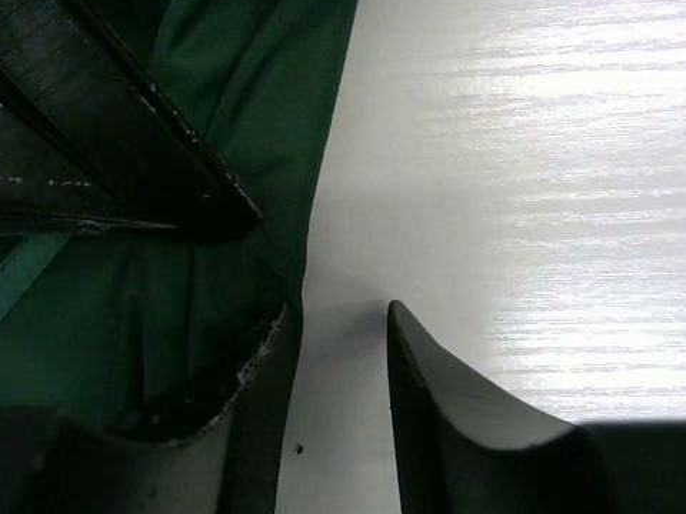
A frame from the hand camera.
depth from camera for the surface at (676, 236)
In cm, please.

14 cm

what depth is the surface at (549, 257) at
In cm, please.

14 cm

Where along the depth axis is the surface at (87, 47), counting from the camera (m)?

0.11 m

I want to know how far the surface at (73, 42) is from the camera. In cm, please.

11 cm

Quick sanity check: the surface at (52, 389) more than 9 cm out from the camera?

yes

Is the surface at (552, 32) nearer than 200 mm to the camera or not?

yes

